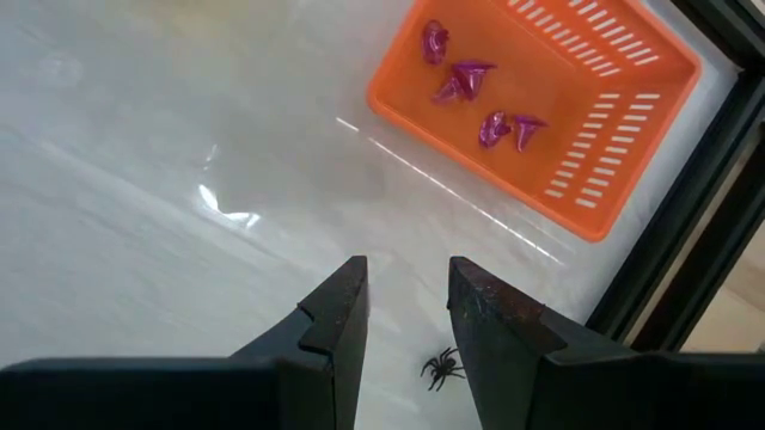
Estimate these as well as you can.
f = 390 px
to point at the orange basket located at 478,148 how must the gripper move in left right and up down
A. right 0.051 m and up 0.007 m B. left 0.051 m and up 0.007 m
A
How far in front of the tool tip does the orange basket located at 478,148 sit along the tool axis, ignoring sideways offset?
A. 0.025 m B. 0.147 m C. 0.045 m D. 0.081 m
B
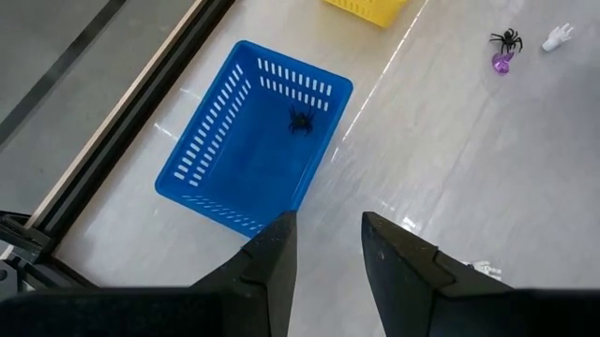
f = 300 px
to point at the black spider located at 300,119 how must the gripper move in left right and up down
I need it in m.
Left 0.013 m and up 0.001 m
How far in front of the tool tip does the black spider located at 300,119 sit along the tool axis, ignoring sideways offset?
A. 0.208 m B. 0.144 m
A
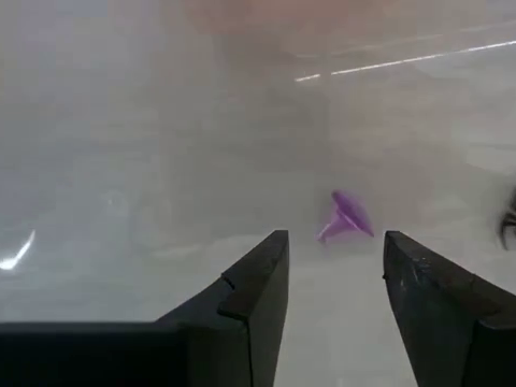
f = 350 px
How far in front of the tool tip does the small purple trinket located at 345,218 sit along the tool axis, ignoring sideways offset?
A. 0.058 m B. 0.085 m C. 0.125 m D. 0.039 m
D
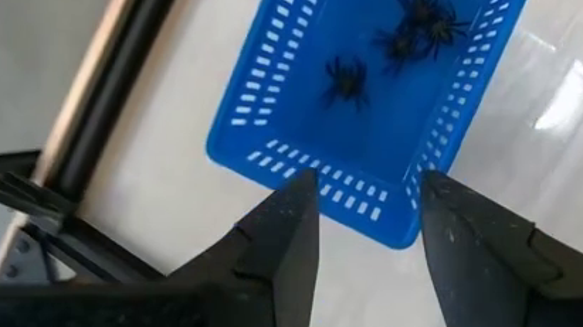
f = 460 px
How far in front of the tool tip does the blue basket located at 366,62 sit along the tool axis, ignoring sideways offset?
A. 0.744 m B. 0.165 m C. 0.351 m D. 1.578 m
B
